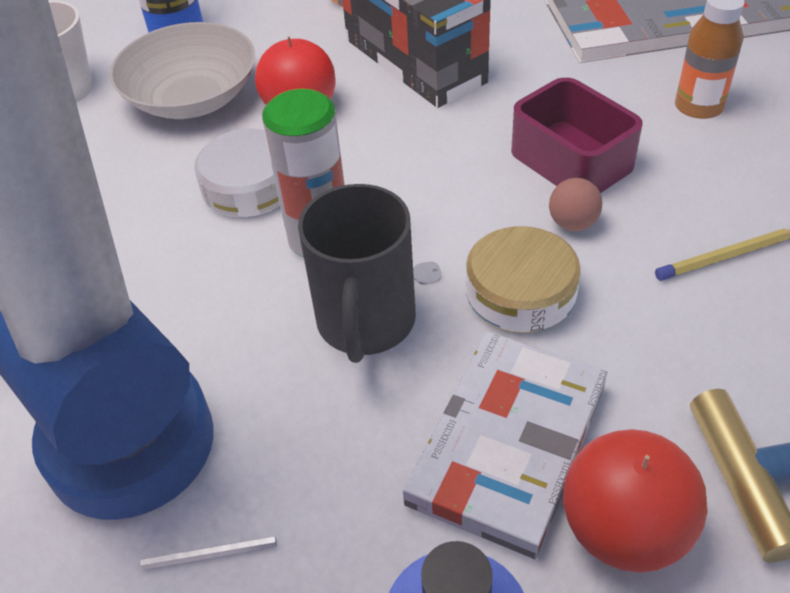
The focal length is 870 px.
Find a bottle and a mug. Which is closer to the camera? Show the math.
Bottle: pixel (710, 60), depth ~ 75.8 cm
Mug: pixel (363, 281), depth ~ 58.4 cm
Compare the depths: 58.4 < 75.8
Closer to the camera: mug
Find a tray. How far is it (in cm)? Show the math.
Location: (579, 127)
Opposite edges: (515, 103), (632, 170)
Size in pixels = sqrt((632 - 515)**2 + (170 - 103)**2) = 135 px
Actual size ~ 11.6 cm
Depth = focal length * actual size / size in pixels = 870 * 11.6 / 135 = 74.8 cm
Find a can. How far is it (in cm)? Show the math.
Location: (522, 278)
Opposite edges: (466, 279), (579, 279)
Size in pixels = 579 - 466 = 113 px
Actual size ~ 8.3 cm
Depth = focal length * actual size / size in pixels = 870 * 8.3 / 113 = 63.9 cm
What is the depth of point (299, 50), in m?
0.791
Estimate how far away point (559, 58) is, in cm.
87.8
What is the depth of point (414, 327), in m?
0.659
